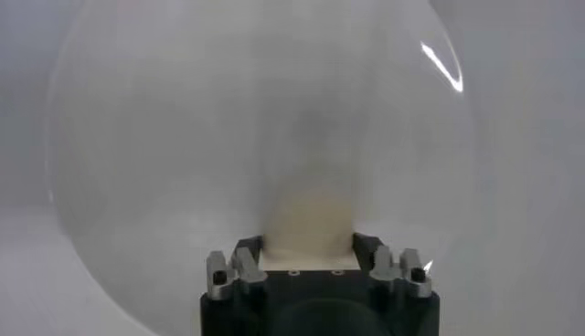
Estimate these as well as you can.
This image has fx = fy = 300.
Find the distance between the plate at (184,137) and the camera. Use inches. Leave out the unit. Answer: 8.4
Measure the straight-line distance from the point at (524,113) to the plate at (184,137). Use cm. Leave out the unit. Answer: 31.4
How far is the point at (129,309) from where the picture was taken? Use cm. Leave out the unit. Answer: 21.4
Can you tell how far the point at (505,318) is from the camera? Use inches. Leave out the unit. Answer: 12.1
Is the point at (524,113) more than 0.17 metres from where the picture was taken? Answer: Yes
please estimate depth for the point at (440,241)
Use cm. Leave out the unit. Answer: 27.5
